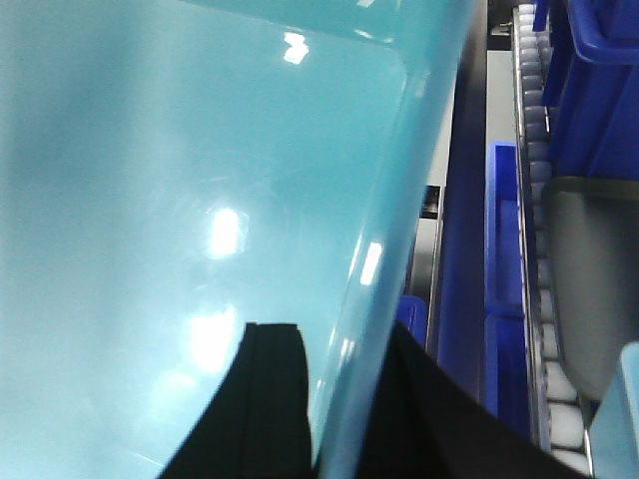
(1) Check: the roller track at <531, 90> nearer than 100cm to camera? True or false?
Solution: True
